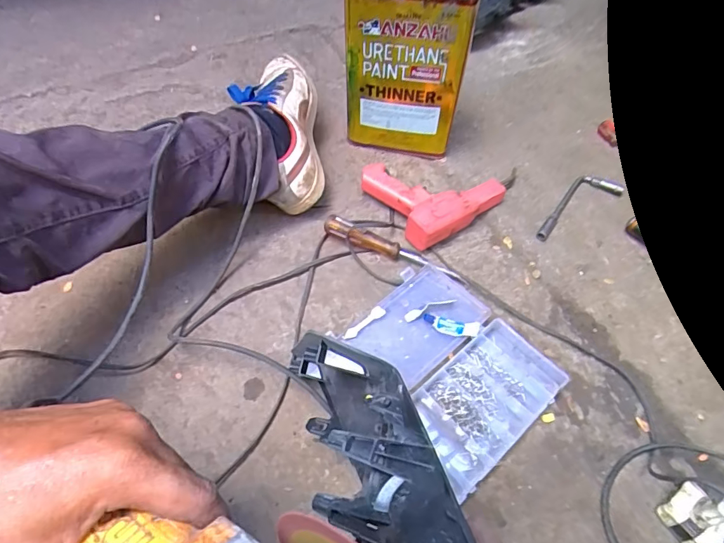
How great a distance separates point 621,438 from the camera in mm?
516

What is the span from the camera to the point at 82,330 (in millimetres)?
552

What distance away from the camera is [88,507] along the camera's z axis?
0.21 meters

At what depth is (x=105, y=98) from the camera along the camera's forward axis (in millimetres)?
808

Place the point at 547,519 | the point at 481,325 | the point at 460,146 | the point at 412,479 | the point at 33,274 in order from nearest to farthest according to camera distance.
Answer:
the point at 412,479
the point at 33,274
the point at 547,519
the point at 481,325
the point at 460,146

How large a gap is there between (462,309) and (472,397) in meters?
0.11

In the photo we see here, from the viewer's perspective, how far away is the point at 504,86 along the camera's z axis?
0.88 metres

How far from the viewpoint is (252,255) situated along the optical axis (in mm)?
623

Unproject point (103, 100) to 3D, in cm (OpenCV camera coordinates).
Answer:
(-45.5, -30.0, 80.8)

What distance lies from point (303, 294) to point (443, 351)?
19.0cm

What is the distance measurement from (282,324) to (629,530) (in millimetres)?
428

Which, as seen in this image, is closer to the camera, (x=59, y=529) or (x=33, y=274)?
(x=59, y=529)

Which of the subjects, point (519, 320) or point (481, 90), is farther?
point (481, 90)

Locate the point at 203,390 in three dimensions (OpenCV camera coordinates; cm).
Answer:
(-17.8, 13.3, 51.5)

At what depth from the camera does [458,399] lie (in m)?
0.52

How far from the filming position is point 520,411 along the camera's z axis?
1.690ft

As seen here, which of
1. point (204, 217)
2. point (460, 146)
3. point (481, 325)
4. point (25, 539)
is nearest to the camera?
point (25, 539)

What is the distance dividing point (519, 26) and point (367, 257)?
2.454 ft

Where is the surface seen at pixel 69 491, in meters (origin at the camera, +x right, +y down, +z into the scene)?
(-0.133, 0.100, 0.209)

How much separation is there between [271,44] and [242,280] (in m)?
0.58

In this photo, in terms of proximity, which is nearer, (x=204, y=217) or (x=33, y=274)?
(x=33, y=274)

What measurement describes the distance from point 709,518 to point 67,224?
0.66 meters

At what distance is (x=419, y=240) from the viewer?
610mm
